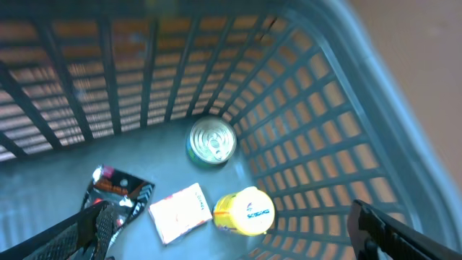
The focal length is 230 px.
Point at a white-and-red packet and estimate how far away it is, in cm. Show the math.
Position in the image: (180, 212)
Opposite edges: (155, 226), (205, 201)
Size in pixels = √((205 - 155)² + (226 - 201)²) = 56 px
Actual size ≈ 7.3 cm
Distance from the camera = focal length · actual size / size in pixels = 230 · 7.3 / 56 = 30.0 cm
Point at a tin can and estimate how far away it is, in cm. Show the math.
Position in the image: (211, 140)
Opposite edges: (186, 141), (235, 141)
Size in pixels = 235 - 186 = 49 px
Actual size ≈ 7.9 cm
Distance from the camera = focal length · actual size / size in pixels = 230 · 7.9 / 49 = 37.1 cm
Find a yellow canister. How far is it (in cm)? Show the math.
Position in the image: (244, 209)
Opposite edges: (239, 233), (250, 187)
Size in pixels = √((250 - 239)² + (233 - 187)²) = 47 px
Actual size ≈ 5.7 cm
Distance from the camera = focal length · actual size / size in pixels = 230 · 5.7 / 47 = 27.9 cm
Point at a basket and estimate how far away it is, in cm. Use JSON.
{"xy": [118, 67], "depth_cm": 21.3}
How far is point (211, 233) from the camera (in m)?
0.35
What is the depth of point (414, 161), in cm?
20.1
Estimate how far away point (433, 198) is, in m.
0.19
